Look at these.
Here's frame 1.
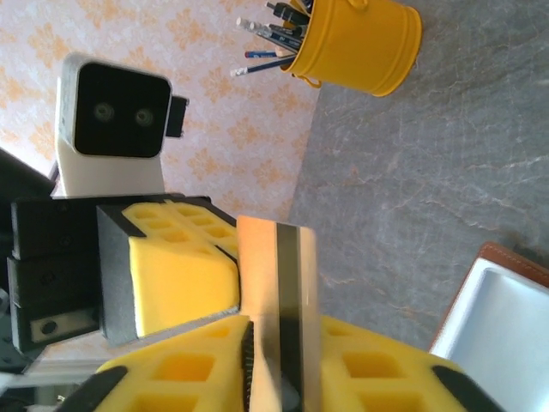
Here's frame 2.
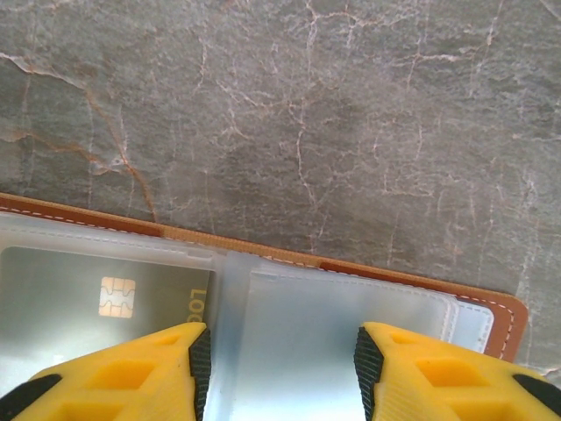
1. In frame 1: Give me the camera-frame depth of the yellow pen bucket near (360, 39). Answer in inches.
12.1 inches or so.
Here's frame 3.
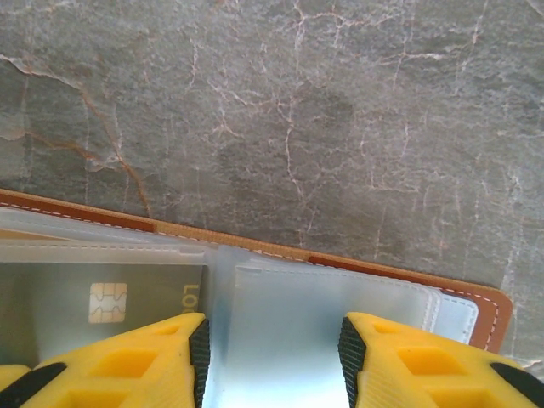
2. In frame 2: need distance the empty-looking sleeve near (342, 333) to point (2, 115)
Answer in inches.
Best guess: 4.3 inches.
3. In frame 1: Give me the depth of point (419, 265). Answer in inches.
Depth: 11.5 inches.
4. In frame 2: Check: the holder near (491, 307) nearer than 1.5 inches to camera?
no
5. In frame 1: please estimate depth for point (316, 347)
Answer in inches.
2.6 inches.
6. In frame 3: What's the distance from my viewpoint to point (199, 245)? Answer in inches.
Point (199, 245) sits about 3.7 inches away.
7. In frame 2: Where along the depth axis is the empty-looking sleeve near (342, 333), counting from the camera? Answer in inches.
Roughly 3.6 inches.
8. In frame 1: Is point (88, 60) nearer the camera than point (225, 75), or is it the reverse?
The closer one is point (88, 60).
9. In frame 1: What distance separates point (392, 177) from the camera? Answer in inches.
Somewhere near 13.4 inches.
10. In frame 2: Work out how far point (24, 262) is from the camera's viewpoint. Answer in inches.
Around 3.5 inches.
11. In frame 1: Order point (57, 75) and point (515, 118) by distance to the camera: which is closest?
It's point (515, 118).
